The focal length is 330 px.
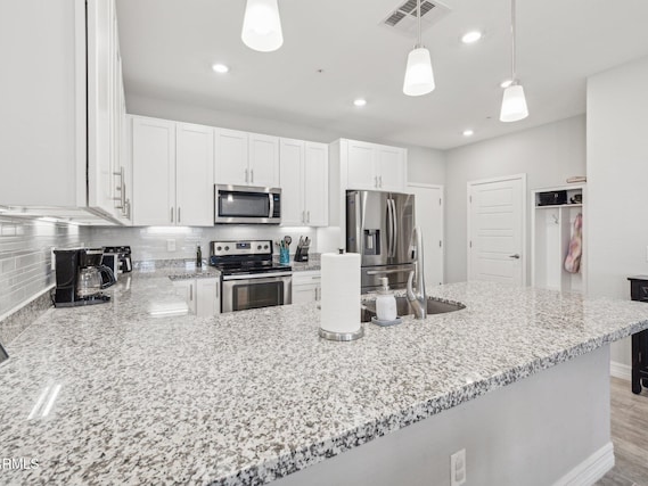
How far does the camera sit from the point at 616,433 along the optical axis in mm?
2103

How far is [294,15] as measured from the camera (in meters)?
2.12

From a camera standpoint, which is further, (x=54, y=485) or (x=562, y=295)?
(x=562, y=295)

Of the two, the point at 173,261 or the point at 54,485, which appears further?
the point at 173,261

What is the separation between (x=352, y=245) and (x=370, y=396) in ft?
10.5

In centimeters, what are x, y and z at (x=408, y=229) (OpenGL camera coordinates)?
(107, 17, -424)

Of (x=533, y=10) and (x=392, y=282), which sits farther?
(x=392, y=282)

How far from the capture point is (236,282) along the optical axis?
10.1ft

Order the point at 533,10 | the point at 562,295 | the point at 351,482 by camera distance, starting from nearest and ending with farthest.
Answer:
the point at 351,482 < the point at 562,295 < the point at 533,10

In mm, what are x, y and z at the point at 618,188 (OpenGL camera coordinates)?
(2460, 457, -2802)

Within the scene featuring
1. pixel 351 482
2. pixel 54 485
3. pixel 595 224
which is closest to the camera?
pixel 54 485

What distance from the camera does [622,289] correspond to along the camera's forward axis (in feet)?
9.16

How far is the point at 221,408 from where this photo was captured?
2.15 feet

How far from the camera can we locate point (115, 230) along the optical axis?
3260mm

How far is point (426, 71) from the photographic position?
4.63 ft

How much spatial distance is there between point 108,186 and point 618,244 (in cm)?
362

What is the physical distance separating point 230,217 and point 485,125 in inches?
132

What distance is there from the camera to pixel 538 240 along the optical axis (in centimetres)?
430

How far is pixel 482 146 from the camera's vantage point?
4.92m

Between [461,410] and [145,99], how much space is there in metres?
3.74

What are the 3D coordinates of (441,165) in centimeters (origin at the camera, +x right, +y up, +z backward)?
(192, 127, -547)

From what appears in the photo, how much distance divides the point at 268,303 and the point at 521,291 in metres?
2.18

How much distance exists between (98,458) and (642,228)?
363cm
